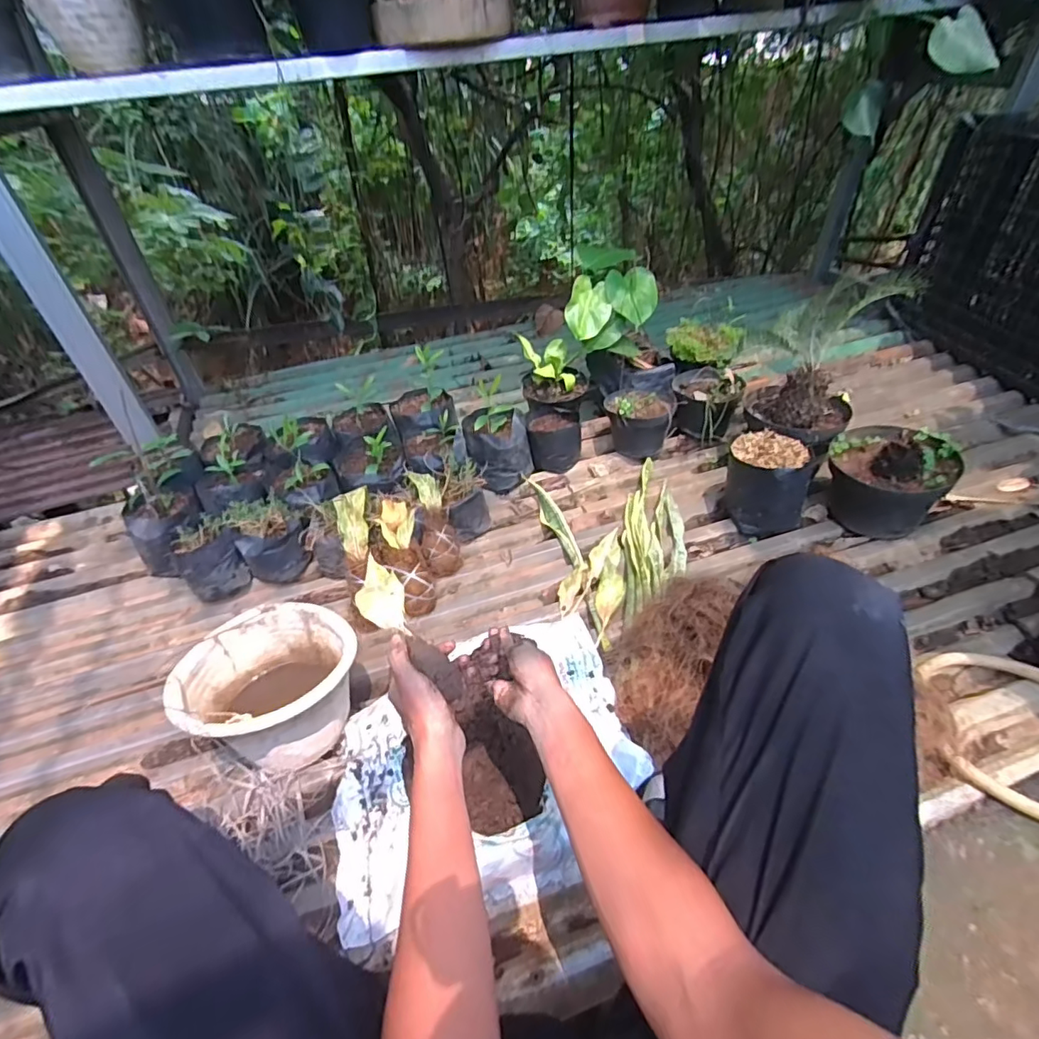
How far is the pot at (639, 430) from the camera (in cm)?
138.1
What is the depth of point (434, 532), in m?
1.100
